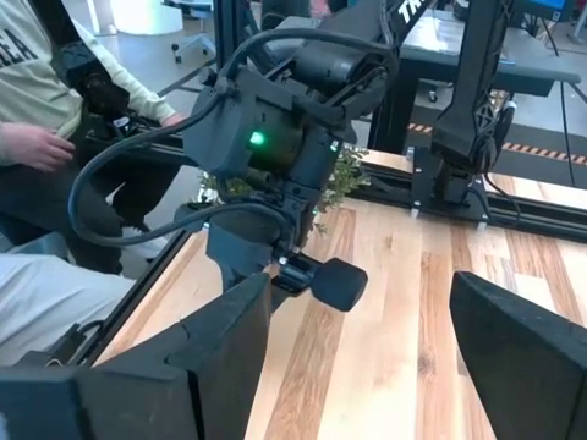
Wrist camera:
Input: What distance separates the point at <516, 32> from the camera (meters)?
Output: 1.131 meters
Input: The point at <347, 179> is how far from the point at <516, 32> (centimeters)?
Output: 104.7 centimeters
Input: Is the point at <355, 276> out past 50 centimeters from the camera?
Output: No
